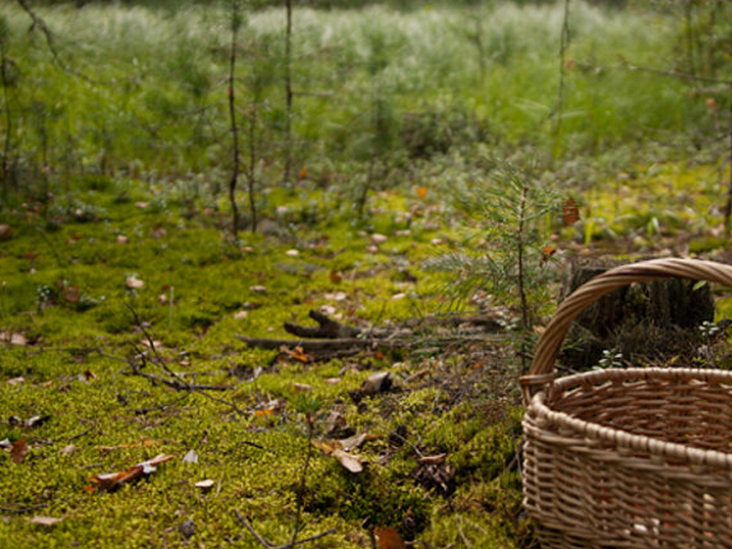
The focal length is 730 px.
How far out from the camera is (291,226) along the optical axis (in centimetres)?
616

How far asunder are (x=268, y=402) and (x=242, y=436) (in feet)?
1.30

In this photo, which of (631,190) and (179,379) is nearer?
(179,379)

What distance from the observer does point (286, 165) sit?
7.69 metres

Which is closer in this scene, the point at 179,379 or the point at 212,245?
the point at 179,379

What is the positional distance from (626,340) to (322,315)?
5.30 ft

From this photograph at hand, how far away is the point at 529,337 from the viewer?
2.68 metres

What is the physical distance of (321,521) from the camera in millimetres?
2287

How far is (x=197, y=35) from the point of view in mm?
9855

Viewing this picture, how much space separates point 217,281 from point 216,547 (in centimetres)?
299

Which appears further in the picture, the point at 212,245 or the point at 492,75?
the point at 492,75

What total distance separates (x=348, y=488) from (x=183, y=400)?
44.3 inches

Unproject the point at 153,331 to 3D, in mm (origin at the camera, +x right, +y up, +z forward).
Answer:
(-1164, -313, 4236)

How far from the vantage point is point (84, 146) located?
25.3ft

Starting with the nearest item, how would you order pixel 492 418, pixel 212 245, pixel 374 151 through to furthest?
1. pixel 492 418
2. pixel 212 245
3. pixel 374 151

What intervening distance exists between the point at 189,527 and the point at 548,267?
150cm

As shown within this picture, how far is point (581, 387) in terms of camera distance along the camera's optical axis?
226cm

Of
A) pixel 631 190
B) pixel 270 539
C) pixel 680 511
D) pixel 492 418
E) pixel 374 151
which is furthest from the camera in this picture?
pixel 374 151

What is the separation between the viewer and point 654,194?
671 centimetres

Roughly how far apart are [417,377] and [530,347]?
2.57 feet

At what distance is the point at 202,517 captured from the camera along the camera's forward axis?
227 cm

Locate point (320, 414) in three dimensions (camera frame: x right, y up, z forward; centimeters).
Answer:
(-18, -56, 298)

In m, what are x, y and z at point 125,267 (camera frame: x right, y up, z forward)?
(-1.60, 0.05, 5.13)
